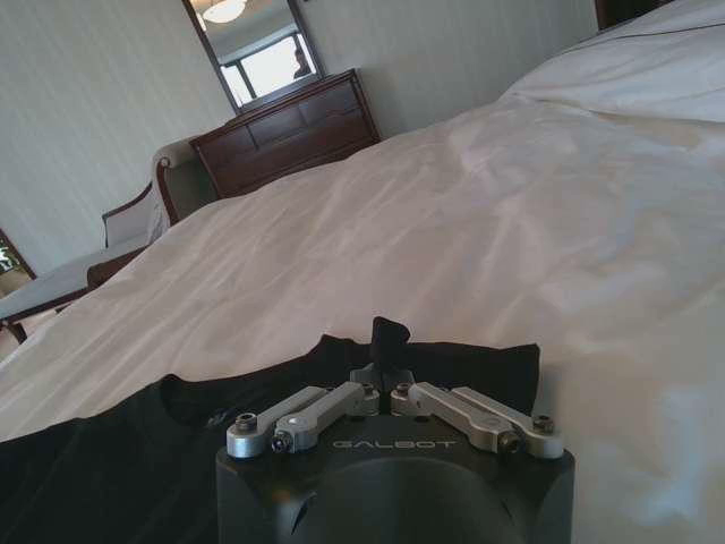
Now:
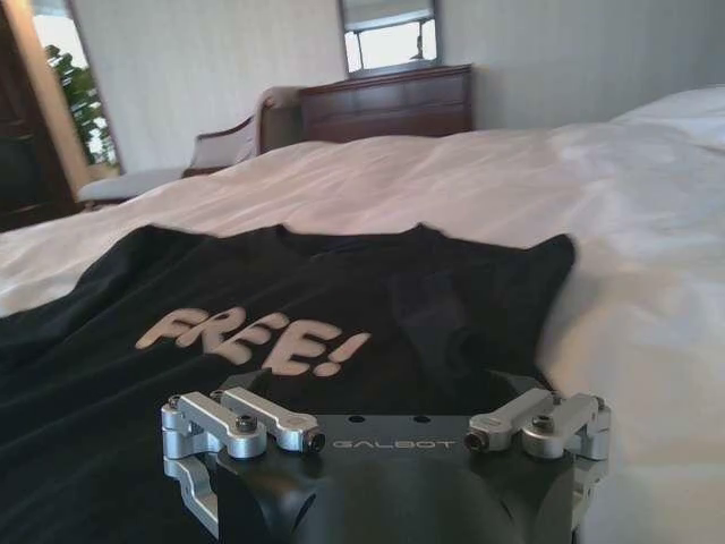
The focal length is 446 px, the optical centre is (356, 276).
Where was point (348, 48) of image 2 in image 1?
[229, 82]
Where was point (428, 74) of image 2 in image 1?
[315, 89]
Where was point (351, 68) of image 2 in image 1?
[240, 102]
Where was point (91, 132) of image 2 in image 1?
out of view
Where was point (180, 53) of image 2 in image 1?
[56, 137]
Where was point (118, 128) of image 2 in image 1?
[14, 231]
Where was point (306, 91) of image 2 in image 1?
[198, 141]
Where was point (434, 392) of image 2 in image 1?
out of view
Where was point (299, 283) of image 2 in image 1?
[188, 497]
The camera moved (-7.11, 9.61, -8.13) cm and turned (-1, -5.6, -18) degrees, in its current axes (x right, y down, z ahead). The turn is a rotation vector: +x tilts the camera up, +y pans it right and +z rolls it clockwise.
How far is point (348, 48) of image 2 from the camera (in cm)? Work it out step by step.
Same point in image 1: (229, 82)
Lens distortion: small
Corrected for the turn = (229, 82) rotated by (1, 5.6, 18) degrees = (340, 53)
Parallax in x = 340 - 348 = -8 px, too small to triangulate
Depth: about 321.3 cm
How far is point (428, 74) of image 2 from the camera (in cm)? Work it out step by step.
Same point in image 1: (315, 89)
Lens distortion: small
Corrected for the turn = (315, 89) rotated by (1, 5.6, 18) degrees = (419, 83)
Parallax in x = 419 - 428 = -9 px, too small to triangulate
Depth: about 273.9 cm
